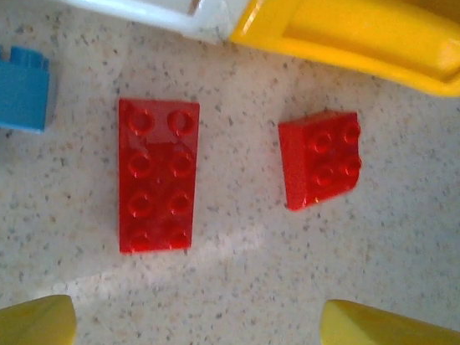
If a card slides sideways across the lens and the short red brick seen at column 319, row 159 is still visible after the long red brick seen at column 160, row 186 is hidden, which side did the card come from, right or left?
Left

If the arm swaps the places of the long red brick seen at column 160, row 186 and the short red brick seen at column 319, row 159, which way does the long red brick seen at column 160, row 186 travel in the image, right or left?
Right

